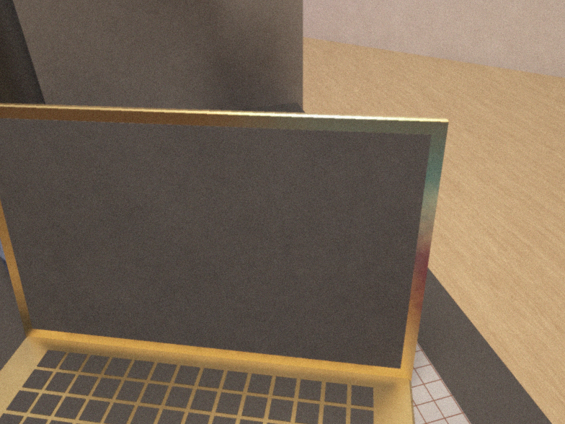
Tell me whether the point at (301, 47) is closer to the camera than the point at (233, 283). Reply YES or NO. NO
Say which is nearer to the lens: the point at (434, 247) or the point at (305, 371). point at (305, 371)
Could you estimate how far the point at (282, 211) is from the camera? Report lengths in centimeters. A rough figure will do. 31
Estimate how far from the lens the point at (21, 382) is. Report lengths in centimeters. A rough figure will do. 35
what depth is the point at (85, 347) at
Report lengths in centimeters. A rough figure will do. 38
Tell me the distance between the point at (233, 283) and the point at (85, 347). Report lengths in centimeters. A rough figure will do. 15
